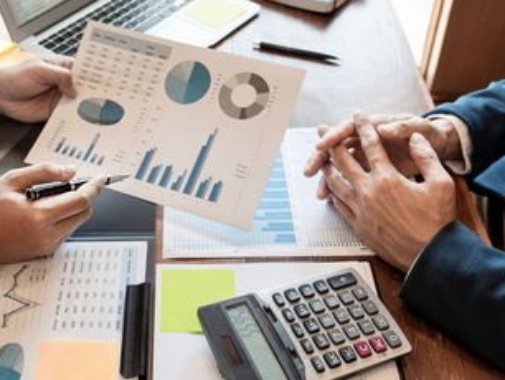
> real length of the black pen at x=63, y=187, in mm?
119
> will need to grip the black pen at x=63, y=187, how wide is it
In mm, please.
12
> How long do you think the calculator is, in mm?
197
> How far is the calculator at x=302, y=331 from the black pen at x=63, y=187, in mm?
323
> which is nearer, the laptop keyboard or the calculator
calculator
